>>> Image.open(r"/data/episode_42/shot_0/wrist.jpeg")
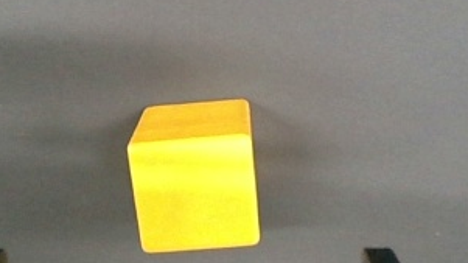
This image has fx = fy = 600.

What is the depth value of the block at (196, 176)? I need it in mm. 241mm
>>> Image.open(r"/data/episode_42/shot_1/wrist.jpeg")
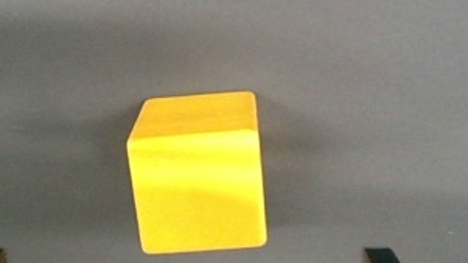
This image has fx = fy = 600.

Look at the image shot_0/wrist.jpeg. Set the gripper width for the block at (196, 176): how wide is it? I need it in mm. 50mm
